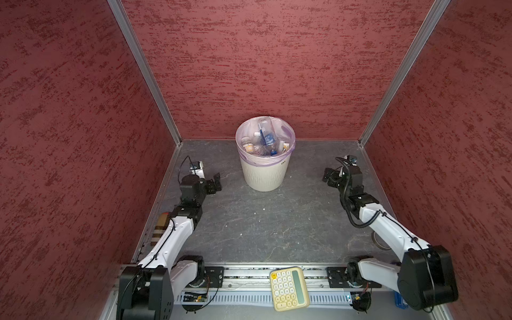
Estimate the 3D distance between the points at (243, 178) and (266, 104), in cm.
42.4
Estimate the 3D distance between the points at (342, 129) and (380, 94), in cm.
27.2
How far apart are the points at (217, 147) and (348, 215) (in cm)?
85.3
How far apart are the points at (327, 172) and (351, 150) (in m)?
0.503
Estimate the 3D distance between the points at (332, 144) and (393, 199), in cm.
44.0
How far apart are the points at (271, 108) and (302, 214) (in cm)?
59.0
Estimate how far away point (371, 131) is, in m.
1.177
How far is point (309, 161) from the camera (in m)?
1.136
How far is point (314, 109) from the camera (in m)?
1.083
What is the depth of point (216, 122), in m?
1.166
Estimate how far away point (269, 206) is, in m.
0.958
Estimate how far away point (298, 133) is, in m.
1.220
